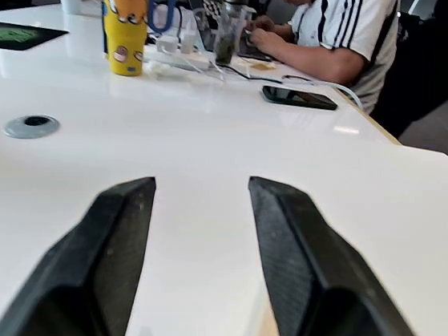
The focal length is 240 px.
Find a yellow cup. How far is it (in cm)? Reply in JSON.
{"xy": [128, 10], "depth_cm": 45.1}
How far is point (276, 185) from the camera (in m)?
0.083
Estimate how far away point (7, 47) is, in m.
0.562
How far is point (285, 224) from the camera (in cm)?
6.5
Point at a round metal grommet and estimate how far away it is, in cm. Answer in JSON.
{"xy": [35, 126], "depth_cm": 30.3}
